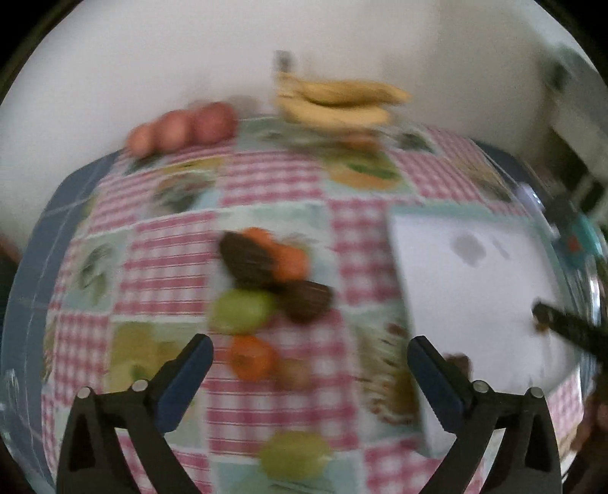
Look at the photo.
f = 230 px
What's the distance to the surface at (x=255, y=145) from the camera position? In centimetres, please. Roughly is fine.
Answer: around 32 centimetres
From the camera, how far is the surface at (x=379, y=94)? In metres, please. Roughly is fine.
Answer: around 0.26 metres
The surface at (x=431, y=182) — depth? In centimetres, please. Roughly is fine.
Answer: around 28 centimetres
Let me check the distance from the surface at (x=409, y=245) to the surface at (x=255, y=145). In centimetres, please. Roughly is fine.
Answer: around 27 centimetres
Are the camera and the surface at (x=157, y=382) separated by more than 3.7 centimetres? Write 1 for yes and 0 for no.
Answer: 1
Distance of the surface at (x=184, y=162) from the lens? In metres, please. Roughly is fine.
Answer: around 0.30 metres
